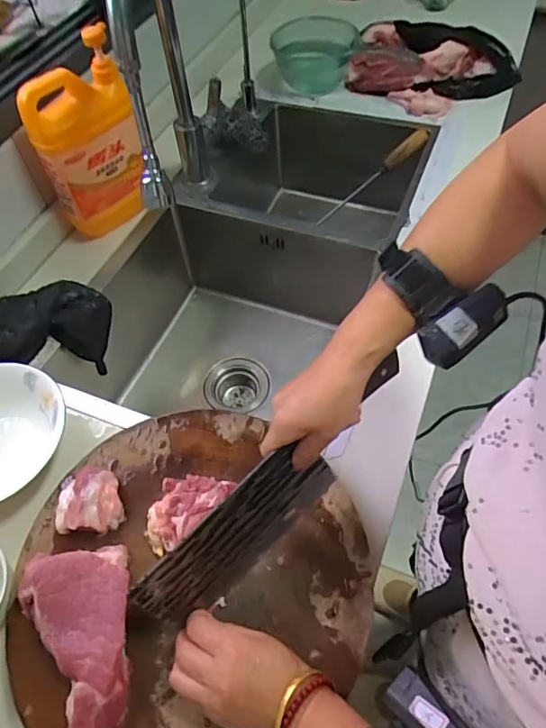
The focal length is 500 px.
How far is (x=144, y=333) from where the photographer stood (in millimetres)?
1078

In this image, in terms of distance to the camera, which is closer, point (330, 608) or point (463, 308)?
point (463, 308)

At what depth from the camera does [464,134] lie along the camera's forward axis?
0.975 m

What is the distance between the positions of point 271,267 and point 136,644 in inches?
24.75

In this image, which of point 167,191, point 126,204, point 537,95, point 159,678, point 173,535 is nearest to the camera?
point 159,678

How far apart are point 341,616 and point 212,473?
0.601ft

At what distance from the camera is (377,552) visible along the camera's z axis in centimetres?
48.2

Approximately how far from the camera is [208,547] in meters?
0.426

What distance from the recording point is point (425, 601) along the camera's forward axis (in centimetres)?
32.3

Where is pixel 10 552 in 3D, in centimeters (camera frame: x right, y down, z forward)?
(-26.9, 19.3, 51.6)

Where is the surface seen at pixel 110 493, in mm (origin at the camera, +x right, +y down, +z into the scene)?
(-161, 128, 499)

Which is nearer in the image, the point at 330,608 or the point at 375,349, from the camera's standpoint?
the point at 375,349

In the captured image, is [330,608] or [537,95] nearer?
[330,608]

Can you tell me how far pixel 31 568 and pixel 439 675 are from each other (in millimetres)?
356

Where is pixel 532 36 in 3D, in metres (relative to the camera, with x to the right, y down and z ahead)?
(0.583, -0.737, 1.133)

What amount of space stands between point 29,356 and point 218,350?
35.2 centimetres

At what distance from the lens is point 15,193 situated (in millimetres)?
688

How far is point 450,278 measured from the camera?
394mm

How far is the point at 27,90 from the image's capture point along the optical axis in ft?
2.081

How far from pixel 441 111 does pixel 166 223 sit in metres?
0.567

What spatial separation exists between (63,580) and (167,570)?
0.107m

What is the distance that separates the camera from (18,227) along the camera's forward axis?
716mm

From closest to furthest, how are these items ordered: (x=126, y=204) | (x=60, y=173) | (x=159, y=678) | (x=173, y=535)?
(x=159, y=678), (x=173, y=535), (x=60, y=173), (x=126, y=204)
